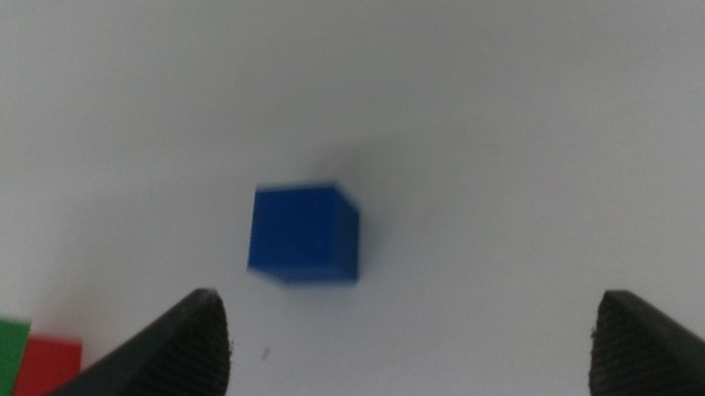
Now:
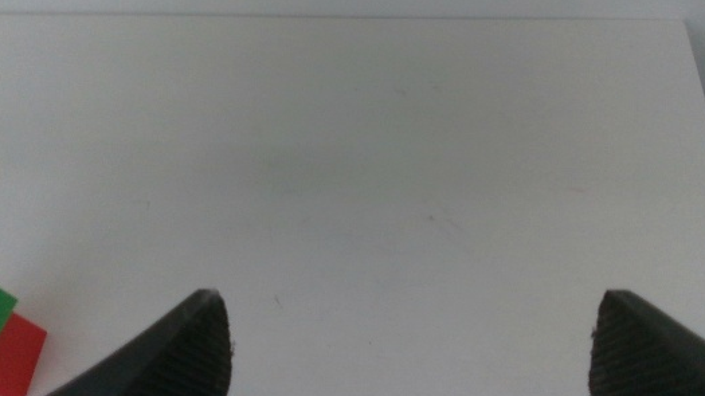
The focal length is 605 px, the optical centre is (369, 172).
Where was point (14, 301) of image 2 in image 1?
[26, 326]
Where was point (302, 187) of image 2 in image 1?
[312, 126]
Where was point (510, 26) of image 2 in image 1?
out of view
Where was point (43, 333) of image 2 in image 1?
[77, 347]
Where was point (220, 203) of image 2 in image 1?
[228, 165]
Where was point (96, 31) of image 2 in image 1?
[62, 8]
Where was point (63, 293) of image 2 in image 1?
[90, 298]
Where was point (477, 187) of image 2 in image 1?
[511, 76]
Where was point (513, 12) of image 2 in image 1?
out of view
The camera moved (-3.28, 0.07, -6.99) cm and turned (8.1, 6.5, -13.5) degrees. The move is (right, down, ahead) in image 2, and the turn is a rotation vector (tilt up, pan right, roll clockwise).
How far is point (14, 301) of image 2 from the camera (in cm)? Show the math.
Same point in image 1: (26, 326)
Lens distortion: small
Without the rotation = (26, 326) rotated by (-8.1, -6.5, 13.5) degrees = (-129, 332)
Shift in x = -129 − 14 = -143 px
Pixels from centre = -129 − 369 = -498 px
Depth = (focal length × move right − pixels from centre × move ahead) ÷ shift = (605 × (-3.28) − (-498) × (-6.99)) ÷ (-143) = (-1984.4 − 3481.02) ÷ (-143) = -5465.42 ÷ (-143) = 38.2 cm
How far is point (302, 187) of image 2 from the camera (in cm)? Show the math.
Same point in image 1: (312, 126)
Lens distortion: small
Without the rotation = (312, 126) rotated by (-8.1, -6.5, 13.5) degrees = (245, 191)
Shift in x = 245 − 302 = -57 px
Pixels from centre = 245 − 369 = -124 px
Depth = (focal length × move right − pixels from centre × move ahead) ÷ shift = (605 × (-3.28) − (-124) × (-6.99)) ÷ (-57) = (-1984.4 − 866.76) ÷ (-57) = -2851.16 ÷ (-57) = 50.0 cm
